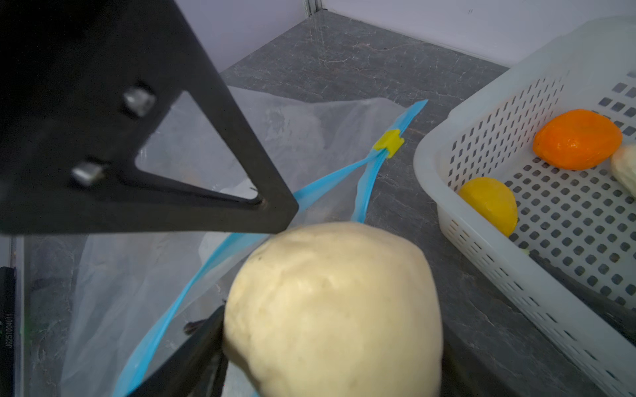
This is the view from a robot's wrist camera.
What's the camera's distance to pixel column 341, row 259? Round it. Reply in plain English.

In camera coordinates, pixel column 341, row 259 has a depth of 0.06 metres.

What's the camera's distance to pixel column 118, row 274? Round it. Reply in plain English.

In camera coordinates, pixel column 118, row 274 has a depth of 0.28 metres.

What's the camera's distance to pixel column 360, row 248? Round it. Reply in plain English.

In camera coordinates, pixel column 360, row 248 has a depth of 0.07 metres.

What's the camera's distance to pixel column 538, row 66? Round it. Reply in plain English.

In camera coordinates, pixel column 538, row 66 has a depth of 0.19 metres.

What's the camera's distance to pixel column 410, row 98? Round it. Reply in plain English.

In camera coordinates, pixel column 410, row 98 has a depth of 0.35 metres.

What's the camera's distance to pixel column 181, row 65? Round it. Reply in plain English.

In camera coordinates, pixel column 181, row 65 has a depth of 0.06 metres.

